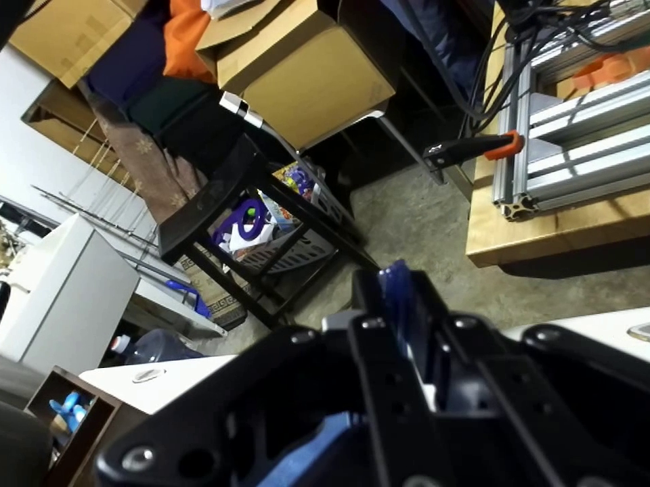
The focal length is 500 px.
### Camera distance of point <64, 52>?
2.34 m

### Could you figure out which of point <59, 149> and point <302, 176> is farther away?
point <59, 149>

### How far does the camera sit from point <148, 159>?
2.71 m

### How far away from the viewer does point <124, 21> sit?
2.10 m

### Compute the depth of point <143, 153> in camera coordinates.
2.71 m

